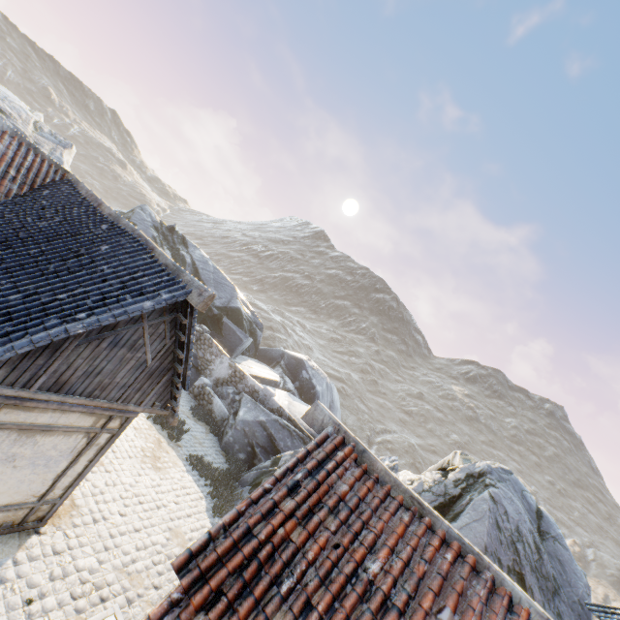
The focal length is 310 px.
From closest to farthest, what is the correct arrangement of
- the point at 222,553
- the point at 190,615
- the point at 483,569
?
the point at 190,615 → the point at 222,553 → the point at 483,569

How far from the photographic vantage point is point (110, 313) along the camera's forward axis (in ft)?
16.3

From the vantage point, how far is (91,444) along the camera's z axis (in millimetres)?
6387

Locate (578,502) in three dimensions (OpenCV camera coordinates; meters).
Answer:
(57.23, 40.94, 66.00)

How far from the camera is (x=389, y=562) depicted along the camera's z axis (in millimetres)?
3492

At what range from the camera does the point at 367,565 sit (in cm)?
345

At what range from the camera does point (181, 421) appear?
559 inches

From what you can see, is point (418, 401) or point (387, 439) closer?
point (387, 439)

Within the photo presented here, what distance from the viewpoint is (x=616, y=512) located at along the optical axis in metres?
73.5

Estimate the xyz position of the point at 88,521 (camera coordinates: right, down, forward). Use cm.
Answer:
(-526, 503, 737)

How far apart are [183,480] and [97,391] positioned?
6881 millimetres

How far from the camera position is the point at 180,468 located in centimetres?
1158

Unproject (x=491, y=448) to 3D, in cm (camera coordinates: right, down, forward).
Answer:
(3871, 2942, 6606)

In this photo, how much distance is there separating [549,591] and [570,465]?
99.0m

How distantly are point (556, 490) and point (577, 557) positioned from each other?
23389 mm

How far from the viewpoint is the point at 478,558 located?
11.8 feet

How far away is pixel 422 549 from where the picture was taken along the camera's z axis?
3.64 m

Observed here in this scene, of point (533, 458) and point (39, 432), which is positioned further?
point (533, 458)

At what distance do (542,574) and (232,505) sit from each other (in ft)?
32.3

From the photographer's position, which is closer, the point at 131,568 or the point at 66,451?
the point at 66,451

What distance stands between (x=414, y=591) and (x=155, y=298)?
17.7 ft

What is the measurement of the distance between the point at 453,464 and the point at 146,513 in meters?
10.00

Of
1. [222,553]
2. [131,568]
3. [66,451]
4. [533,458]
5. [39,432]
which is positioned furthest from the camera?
[533,458]
